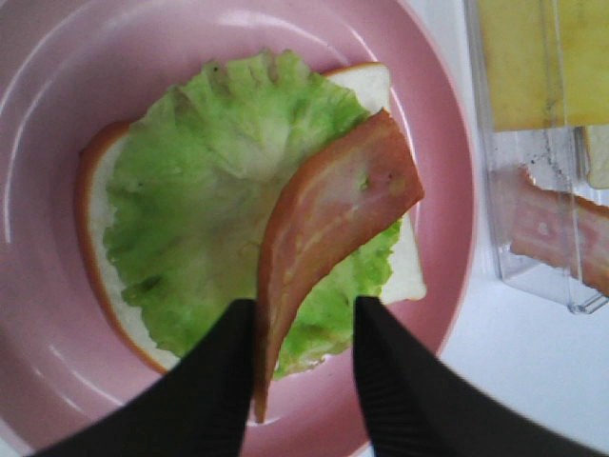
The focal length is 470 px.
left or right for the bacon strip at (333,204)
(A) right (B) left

(A) right

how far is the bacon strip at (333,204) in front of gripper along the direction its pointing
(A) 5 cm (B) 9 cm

(A) 5 cm

